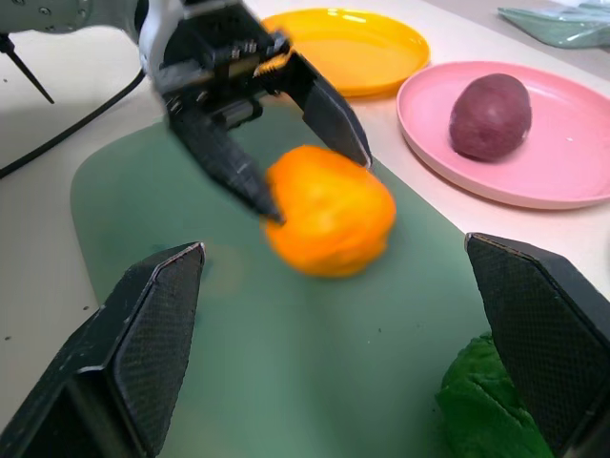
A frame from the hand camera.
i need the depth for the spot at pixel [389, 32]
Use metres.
0.436 m
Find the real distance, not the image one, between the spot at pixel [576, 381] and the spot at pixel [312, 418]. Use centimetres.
12.7 cm
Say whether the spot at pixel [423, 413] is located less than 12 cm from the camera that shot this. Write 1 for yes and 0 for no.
0
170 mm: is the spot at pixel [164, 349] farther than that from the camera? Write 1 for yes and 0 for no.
0
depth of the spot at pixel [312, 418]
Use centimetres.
16.7 cm
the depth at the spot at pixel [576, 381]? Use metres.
0.062 m
